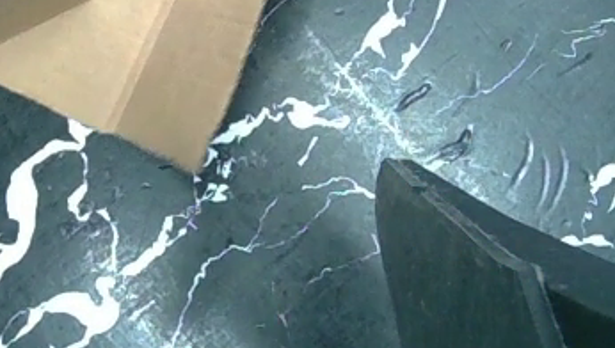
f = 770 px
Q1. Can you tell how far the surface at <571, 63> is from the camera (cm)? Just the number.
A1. 26.4

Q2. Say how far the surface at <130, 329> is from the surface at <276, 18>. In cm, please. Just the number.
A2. 11.8

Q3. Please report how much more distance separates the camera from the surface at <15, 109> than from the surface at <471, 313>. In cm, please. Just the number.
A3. 16.0

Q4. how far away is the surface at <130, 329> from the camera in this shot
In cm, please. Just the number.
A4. 26.3

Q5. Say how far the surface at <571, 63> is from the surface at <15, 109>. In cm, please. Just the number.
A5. 19.2

